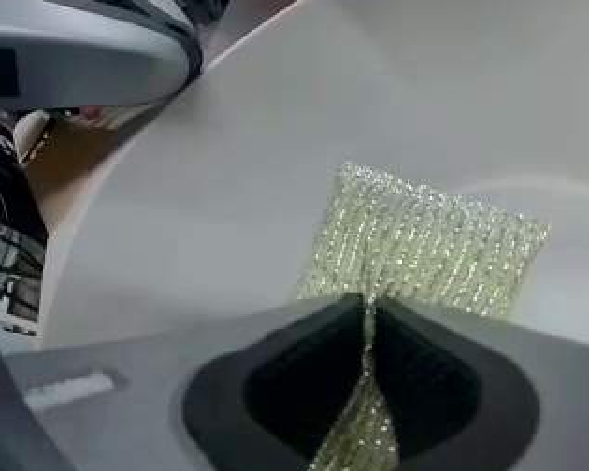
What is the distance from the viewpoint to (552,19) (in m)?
0.065

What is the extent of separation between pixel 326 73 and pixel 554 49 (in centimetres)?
10.7

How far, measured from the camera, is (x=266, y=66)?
4.09 inches

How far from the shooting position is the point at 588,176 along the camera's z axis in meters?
0.091

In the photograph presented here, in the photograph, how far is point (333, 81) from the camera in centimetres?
11.2

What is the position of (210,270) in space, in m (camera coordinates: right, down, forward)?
(-0.037, 0.016, 0.130)

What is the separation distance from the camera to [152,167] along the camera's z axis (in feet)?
0.364

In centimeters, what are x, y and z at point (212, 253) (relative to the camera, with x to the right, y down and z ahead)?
(-3.6, 0.8, 12.9)

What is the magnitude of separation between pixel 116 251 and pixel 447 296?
0.136m

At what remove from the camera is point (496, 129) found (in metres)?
0.108

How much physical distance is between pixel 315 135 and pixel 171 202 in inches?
2.70

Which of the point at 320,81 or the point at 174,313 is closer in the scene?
the point at 320,81

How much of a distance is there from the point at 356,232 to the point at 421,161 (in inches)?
2.02

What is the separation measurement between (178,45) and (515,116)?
0.489 ft

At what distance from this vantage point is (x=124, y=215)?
113 millimetres

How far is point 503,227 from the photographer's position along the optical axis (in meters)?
0.100

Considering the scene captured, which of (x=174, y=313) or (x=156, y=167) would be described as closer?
(x=156, y=167)

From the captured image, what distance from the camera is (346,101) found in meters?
0.118

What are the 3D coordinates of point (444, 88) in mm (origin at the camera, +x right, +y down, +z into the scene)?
(68, -66, 107)

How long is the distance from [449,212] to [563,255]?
0.059 metres
